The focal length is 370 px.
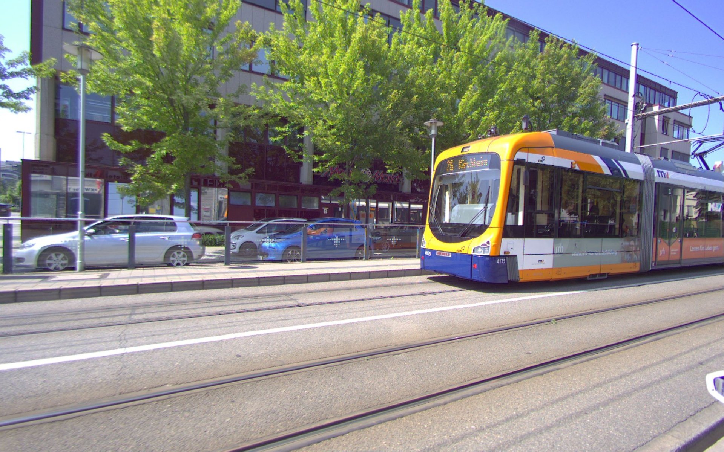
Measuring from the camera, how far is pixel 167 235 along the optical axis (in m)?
10.0

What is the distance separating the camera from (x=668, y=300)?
6579 millimetres

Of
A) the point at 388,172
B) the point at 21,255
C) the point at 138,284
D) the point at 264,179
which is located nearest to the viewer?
the point at 138,284

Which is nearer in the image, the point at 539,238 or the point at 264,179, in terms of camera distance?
the point at 539,238

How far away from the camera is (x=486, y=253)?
24.5 ft

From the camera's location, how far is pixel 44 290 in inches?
218

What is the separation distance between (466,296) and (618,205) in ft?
19.2

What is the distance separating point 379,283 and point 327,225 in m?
5.26

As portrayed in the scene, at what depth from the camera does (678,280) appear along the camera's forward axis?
356 inches

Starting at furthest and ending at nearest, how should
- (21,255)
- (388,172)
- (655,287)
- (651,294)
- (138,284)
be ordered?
(388,172) → (21,255) → (655,287) → (651,294) → (138,284)

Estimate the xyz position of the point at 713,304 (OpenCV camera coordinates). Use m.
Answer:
(5.98, 1.25, 6.37)

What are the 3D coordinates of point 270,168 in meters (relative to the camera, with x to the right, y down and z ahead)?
(-5.68, -3.48, 22.35)

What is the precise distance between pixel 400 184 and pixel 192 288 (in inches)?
837

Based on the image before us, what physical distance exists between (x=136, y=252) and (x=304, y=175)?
13572 mm

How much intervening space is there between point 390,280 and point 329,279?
126 cm

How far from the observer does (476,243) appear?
25.0ft

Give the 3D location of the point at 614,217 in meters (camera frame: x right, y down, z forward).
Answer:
(6.41, -0.26, 9.51)

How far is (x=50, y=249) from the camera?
28.7 feet

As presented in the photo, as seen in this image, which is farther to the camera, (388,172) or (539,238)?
(388,172)

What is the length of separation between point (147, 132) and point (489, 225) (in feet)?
60.7

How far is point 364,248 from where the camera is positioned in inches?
439

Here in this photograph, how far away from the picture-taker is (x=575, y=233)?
8.26 meters

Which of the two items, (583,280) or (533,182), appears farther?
(583,280)
